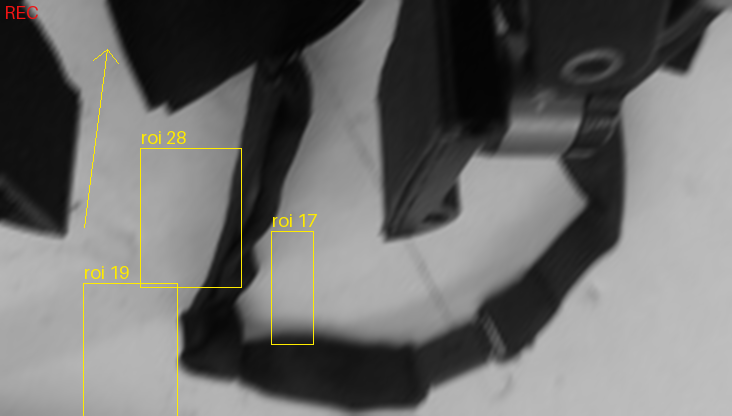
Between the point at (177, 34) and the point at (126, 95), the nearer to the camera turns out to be the point at (177, 34).
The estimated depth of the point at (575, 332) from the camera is 16.9 cm.
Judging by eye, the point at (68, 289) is 14.7 cm from the camera.
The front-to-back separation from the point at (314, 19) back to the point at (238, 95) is 2.1 cm.
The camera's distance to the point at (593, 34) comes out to 6.3 cm.
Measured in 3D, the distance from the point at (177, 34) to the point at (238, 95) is 2.5 cm.
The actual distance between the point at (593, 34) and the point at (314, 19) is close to 5.5 cm.
